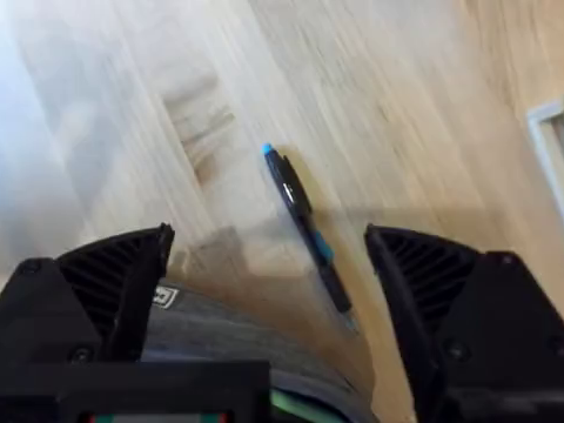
camera range to the pen:
314 mm
sensor-to-point (269,92) distance:
325 mm
